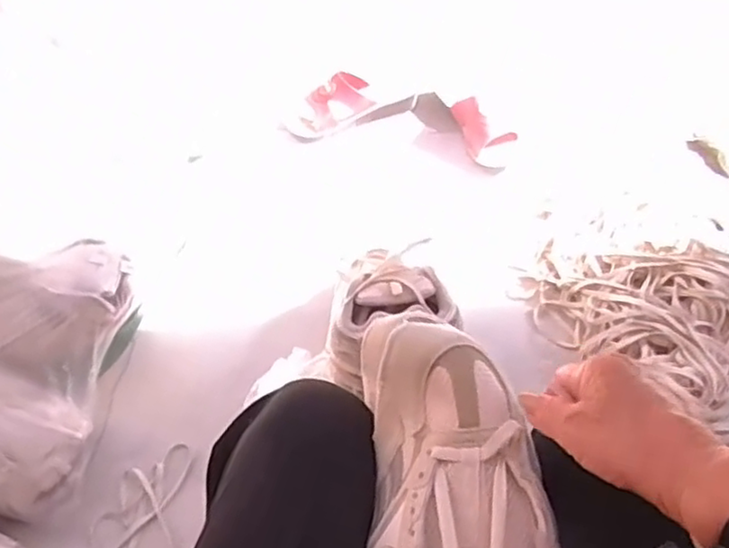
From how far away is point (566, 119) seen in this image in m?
1.15

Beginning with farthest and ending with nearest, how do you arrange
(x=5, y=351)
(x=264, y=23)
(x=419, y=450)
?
1. (x=264, y=23)
2. (x=5, y=351)
3. (x=419, y=450)

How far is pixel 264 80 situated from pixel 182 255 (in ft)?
1.15

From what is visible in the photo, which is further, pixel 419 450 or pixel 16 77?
pixel 16 77

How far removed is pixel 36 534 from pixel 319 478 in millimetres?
593

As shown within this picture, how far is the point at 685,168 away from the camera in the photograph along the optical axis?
1035 mm

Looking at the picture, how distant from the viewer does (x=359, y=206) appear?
3.507 ft

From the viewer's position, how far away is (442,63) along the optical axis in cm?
125.0

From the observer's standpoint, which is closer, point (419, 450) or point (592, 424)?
point (592, 424)

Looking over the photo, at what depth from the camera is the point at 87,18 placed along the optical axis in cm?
104.8

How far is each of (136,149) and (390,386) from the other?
800 mm

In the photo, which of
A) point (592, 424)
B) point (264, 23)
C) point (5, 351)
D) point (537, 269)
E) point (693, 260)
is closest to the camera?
point (592, 424)

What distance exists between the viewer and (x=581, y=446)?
33.8 cm

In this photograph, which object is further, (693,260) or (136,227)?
(136,227)

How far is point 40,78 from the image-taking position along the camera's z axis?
1.01 m

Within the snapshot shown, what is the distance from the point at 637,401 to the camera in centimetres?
33.0

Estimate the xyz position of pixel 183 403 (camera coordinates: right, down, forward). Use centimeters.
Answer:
(-24.1, 17.2, 89.3)

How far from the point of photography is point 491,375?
41.1 centimetres

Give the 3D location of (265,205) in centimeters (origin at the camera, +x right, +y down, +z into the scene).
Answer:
(-15.7, -11.0, 107.3)

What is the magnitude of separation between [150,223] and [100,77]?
0.820 feet

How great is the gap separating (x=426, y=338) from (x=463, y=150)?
2.425 feet

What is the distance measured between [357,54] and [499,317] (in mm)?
563

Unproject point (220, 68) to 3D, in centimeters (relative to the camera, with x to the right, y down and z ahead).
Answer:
(-24.2, -34.5, 112.7)
